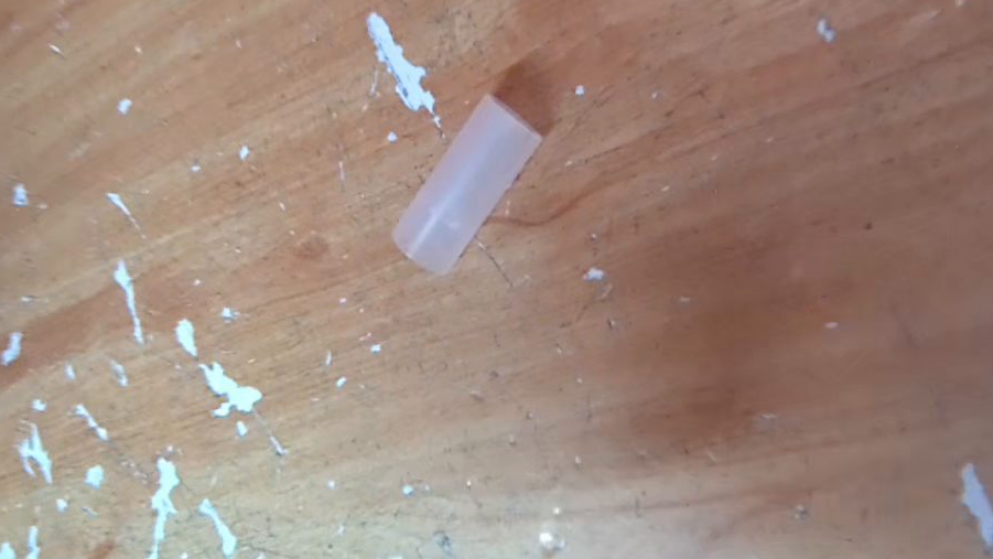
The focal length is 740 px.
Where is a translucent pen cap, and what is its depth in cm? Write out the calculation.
Position in the image: (490, 148)
Opposite edges: (414, 261), (515, 114)
Size in pixels = sqrt((515 - 414)**2 + (261 - 114)**2) = 178 px
Real size ~ 3.7 cm
Distance from the camera = focal length * real size / size in pixels = 740 * 3.7 / 178 = 15.4 cm
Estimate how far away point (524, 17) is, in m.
0.166
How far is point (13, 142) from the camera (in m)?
0.238
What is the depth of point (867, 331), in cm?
13.4
